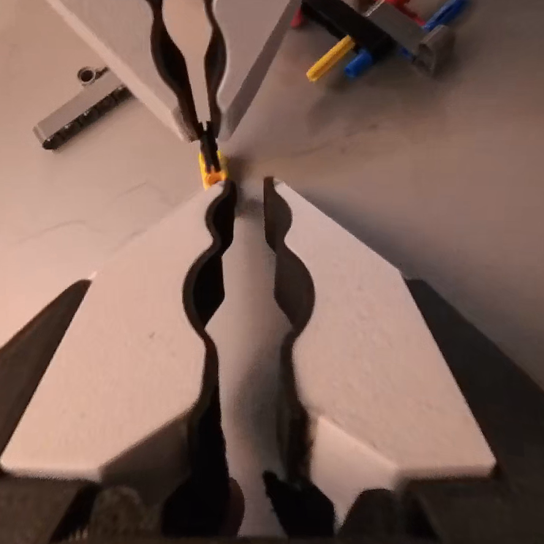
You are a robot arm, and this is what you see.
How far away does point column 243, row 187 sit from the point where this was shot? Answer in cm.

Its depth is about 16.0 centimeters.

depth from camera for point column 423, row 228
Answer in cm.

That's 14.9 centimeters.

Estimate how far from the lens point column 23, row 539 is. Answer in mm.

Maybe 57 millimeters.

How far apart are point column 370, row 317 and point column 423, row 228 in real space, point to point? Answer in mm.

The distance is about 71 millimeters.

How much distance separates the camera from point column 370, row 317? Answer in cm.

I'd estimate 8.8 centimeters.

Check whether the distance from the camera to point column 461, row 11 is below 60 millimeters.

No

